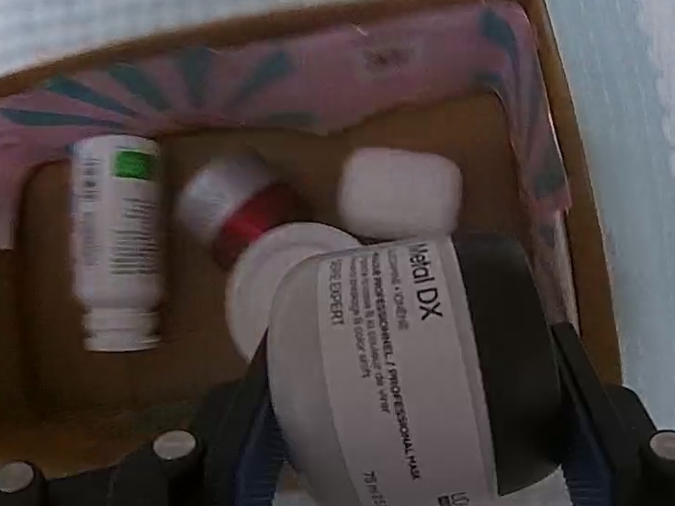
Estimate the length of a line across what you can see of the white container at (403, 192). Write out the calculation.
Physical span ≈ 5.7 cm
Edge pixels: (338, 190), (461, 201)
Apparent span = √((461 − 338)² + (201 − 190)²) = 123 px
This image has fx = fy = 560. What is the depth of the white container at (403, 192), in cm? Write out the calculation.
Depth = focal length × physical span / apparent span = 560 × 5.7 / 123 = 26.0 cm
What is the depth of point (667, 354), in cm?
25.4
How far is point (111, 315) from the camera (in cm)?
23.3
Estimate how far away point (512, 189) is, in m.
0.27
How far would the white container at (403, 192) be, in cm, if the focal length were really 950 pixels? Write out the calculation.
Depth = focal length × physical span / apparent span = 950 × 5.7 / 123 = 44.0 cm
